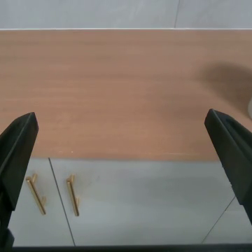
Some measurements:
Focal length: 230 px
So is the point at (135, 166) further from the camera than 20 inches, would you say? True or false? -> false
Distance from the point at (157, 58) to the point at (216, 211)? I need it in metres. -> 0.443 metres
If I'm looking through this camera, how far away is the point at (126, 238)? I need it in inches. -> 30.5 inches
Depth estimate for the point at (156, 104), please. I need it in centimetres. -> 50.4 centimetres
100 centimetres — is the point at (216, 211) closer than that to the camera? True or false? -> true
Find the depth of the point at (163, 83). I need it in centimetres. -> 56.7 centimetres
